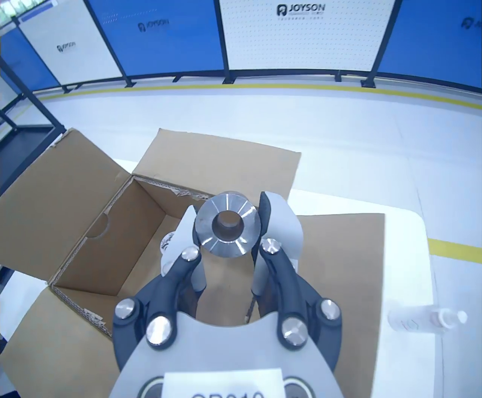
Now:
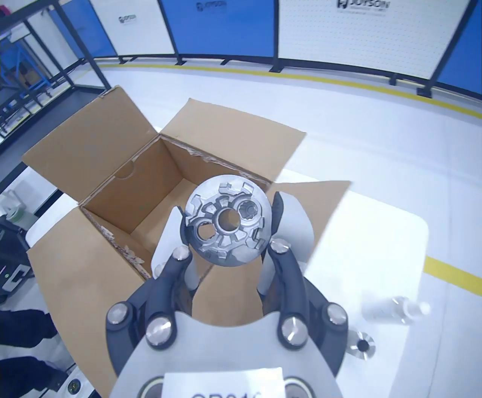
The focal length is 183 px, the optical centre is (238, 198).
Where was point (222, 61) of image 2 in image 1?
[173, 78]
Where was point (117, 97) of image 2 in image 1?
[74, 141]
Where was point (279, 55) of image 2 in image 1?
[230, 67]
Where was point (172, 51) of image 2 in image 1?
[119, 74]
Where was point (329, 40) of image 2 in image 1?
[275, 47]
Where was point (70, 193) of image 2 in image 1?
[34, 274]
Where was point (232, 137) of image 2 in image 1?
[221, 167]
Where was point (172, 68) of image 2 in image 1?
[122, 91]
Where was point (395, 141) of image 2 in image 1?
[353, 132]
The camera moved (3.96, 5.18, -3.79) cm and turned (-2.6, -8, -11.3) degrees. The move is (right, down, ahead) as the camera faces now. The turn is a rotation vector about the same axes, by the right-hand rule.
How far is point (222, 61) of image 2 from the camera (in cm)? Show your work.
Match in image 1: (173, 78)
Lens distortion: too large to triangulate
Depth ≈ 240.5 cm
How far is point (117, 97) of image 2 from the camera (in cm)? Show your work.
Match in image 1: (74, 141)
Lens distortion: too large to triangulate
Depth ≈ 35.8 cm
